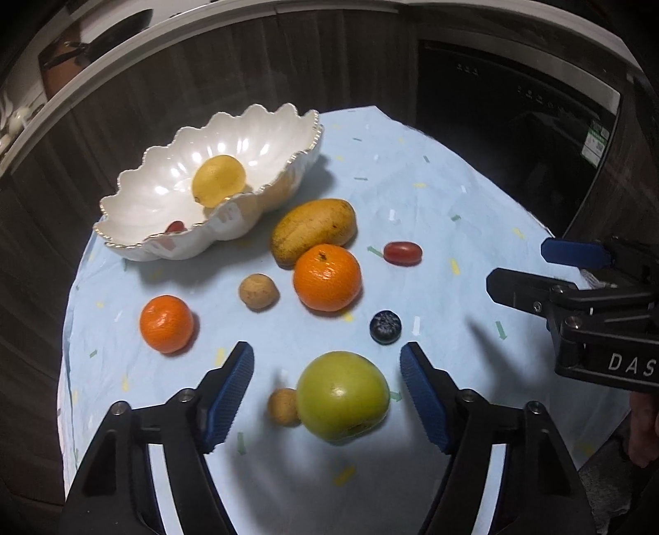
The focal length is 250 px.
I'd like the distance from the camera to the small brown fruit near 283,406. I need it in centimetres. Number only.

12.5

Determine whether the lemon near 218,180 is positioned farther from the camera than the blueberry near 385,326. Return a boolean.

True

For my depth test, please say which of the big orange near 328,277 and the white scalloped bowl near 264,132 is the farther object.

white scalloped bowl

